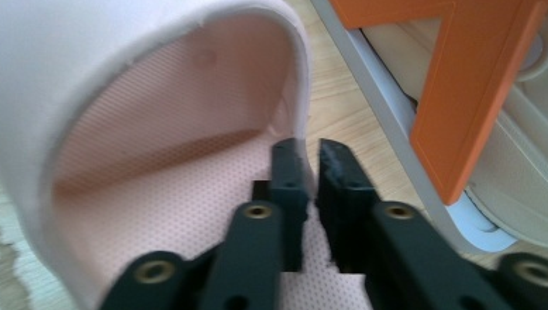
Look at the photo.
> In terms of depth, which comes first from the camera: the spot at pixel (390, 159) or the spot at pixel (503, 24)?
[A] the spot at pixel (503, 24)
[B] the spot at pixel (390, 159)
[A] the spot at pixel (503, 24)
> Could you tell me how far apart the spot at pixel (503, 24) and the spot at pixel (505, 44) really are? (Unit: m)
0.006 m
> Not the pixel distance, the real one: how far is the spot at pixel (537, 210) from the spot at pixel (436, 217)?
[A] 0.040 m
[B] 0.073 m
[A] 0.040 m
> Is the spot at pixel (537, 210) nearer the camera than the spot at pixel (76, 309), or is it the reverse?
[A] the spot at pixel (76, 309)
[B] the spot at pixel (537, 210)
[A] the spot at pixel (76, 309)
